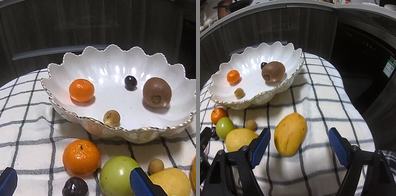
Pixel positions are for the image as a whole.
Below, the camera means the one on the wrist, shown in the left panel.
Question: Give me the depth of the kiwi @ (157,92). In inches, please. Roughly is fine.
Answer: Approx. 10 in

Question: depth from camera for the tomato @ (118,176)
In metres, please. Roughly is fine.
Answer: Approx. 0.14 m

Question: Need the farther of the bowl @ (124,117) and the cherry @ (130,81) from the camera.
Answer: The cherry

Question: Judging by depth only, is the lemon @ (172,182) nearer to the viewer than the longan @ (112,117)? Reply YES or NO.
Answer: YES

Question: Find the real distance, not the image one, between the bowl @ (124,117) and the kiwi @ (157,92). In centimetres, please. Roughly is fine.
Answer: Approx. 7 cm

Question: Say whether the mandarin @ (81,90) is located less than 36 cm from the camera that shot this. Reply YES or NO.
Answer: YES

